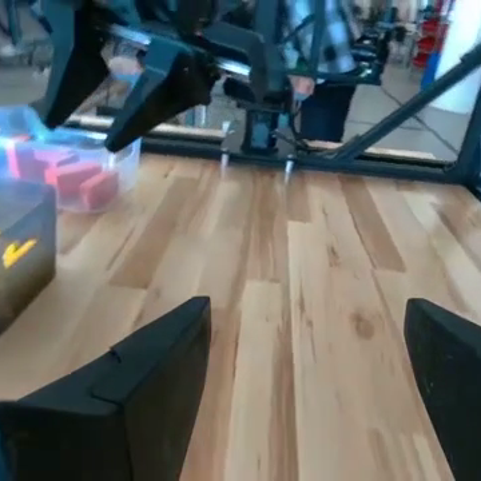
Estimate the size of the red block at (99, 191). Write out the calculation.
Real size: about 4.2 cm
Edges: (99, 174), (99, 209)
Size in pixels = 209 - 174 = 35 px
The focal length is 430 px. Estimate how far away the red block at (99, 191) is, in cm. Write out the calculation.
Depth = focal length * real size / size in pixels = 430 * 4.2 / 35 = 51.6 cm
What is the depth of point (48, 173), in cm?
49.2
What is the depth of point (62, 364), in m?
0.305
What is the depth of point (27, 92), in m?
3.663
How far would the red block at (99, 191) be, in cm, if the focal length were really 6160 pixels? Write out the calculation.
Depth = focal length * real size / size in pixels = 6160 * 4.2 / 35 = 739.2 cm
